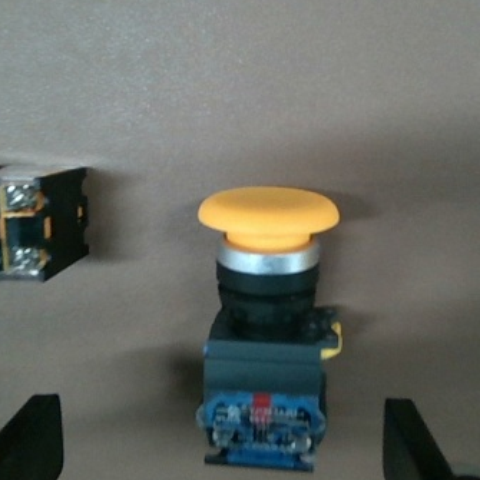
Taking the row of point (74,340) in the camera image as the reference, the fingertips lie below it.
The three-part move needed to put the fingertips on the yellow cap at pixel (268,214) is 1 cm right, 6 cm up and 1 cm back.
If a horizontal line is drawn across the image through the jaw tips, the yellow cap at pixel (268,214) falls above it.
